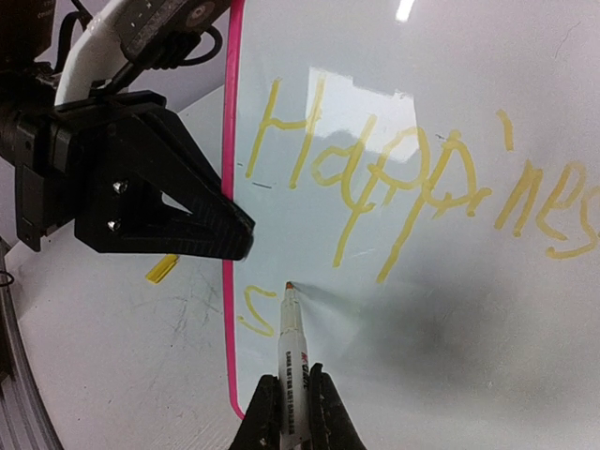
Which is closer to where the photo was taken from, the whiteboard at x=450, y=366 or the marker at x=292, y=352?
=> the marker
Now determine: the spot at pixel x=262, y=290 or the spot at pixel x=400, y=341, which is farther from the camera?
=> the spot at pixel x=262, y=290
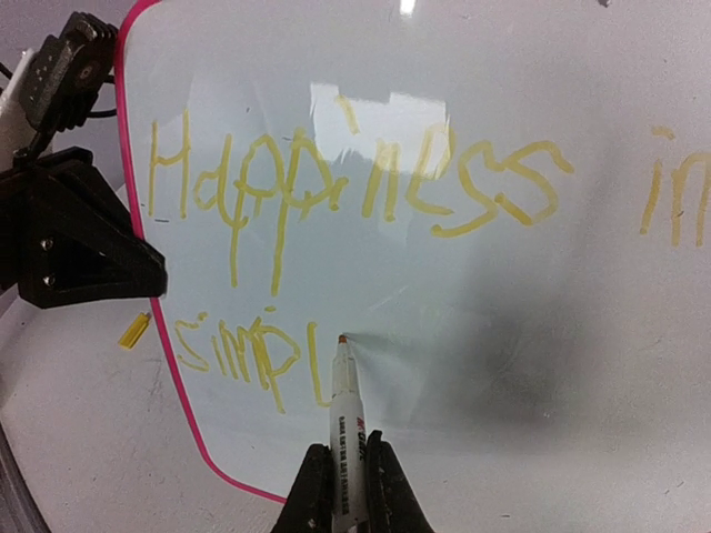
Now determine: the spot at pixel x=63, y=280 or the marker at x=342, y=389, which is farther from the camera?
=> the spot at pixel x=63, y=280
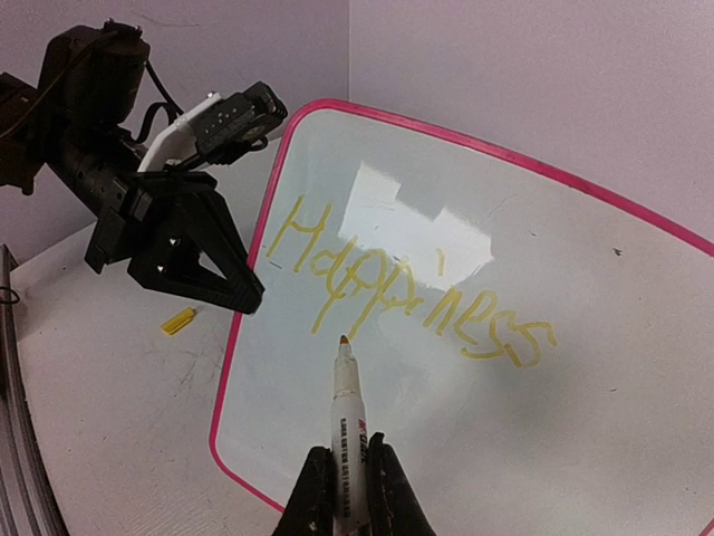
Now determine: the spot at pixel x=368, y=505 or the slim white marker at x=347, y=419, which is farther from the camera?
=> the slim white marker at x=347, y=419
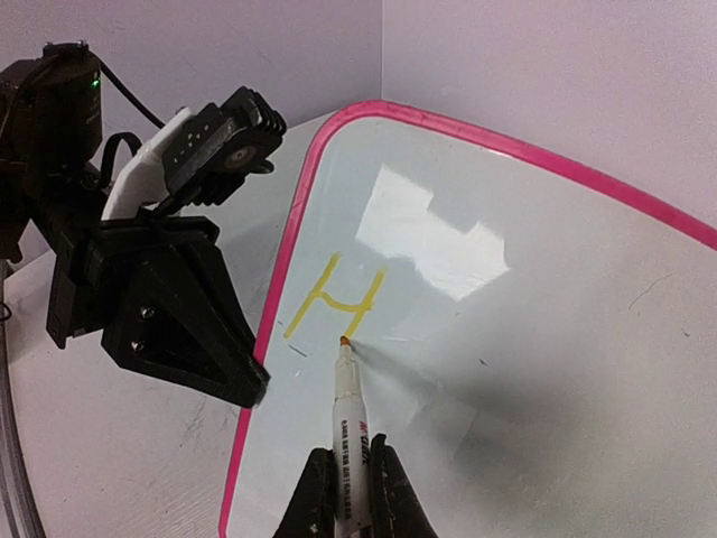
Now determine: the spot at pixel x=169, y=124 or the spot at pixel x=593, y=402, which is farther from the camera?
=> the spot at pixel x=169, y=124
